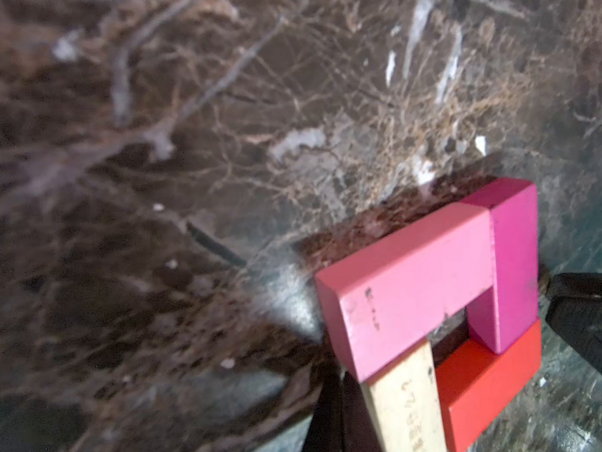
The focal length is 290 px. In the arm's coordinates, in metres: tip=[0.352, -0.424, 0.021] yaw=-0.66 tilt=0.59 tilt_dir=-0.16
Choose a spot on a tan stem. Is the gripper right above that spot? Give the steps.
Tan stem: pixel (411, 421)
Where the gripper would land: (334, 383)
Offset right in the image ≈ 0.021 m
Offset up in the image ≈ -0.013 m
Image right, in the arm's axes = (cos(yaw), sin(yaw)) = (cos(-0.66), sin(-0.66)) = (0.790, -0.613)
Image up, in the arm's axes = (-sin(yaw), cos(yaw)) = (0.613, 0.790)
Move = offset right × image right + offset up × image up = 0.021 × (0.790, -0.613) + (-0.013) × (0.613, 0.790) = (0.009, -0.023) m
Goal = tip + move = (0.352, -0.424) + (0.009, -0.023) = (0.361, -0.447) m
Distance to move = √(0.009² + (-0.023)²) = 0.025 m
Lined up (within 0.02 m)? 0.025 ≥ 0.02, so no
